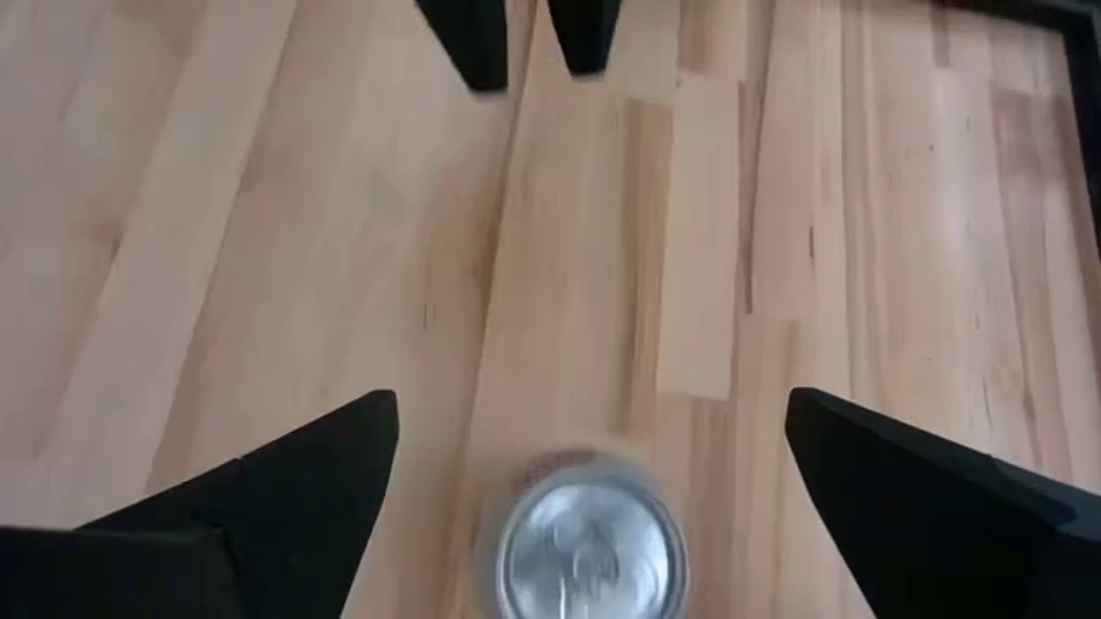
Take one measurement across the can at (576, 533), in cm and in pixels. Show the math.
Real span: about 10.0 cm
Edge pixels: (479, 533), (682, 533)
Apparent span = 682 - 479 = 203 px
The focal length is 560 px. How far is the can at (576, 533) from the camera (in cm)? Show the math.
Distance = focal length * real span / apparent span = 560 * 10.0 / 203 = 27.6 cm
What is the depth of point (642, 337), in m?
0.300
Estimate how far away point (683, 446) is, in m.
0.288
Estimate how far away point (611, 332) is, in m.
0.299
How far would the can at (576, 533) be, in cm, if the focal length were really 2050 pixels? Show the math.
Distance = focal length * real span / apparent span = 2050 * 10.0 / 203 = 101.0 cm
